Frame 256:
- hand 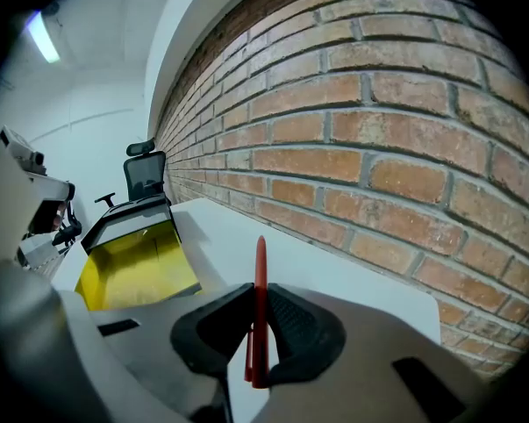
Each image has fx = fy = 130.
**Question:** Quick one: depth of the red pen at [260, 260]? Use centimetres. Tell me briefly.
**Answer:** The red pen at [260, 260] sits about 13.1 centimeters away.

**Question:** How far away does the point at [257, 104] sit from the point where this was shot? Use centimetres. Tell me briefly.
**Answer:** I'd estimate 24.9 centimeters.

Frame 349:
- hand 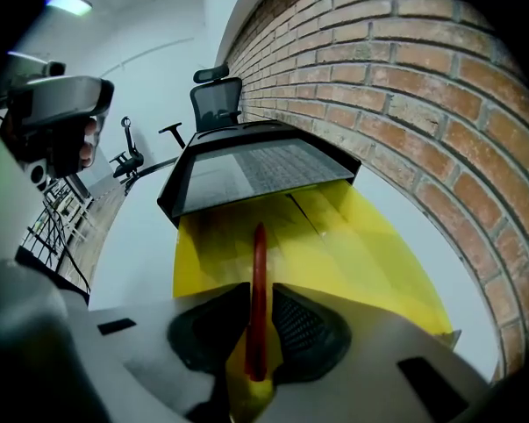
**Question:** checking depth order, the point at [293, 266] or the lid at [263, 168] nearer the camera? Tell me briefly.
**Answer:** The point at [293, 266].

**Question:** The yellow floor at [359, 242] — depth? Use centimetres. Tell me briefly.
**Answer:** Looks like 13.5 centimeters.

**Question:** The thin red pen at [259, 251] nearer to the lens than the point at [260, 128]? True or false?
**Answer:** true

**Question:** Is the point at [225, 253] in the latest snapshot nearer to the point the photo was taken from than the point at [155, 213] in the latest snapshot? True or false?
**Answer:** true

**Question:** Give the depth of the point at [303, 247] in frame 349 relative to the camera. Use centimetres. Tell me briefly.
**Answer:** Roughly 13.8 centimeters from the viewpoint.

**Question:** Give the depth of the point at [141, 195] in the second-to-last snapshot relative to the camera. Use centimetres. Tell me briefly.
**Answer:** The camera is 104.7 centimeters from the point at [141, 195] in the second-to-last snapshot.

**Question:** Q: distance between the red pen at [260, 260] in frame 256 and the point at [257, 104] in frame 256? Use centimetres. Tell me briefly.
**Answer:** Roughly 30.9 centimeters.

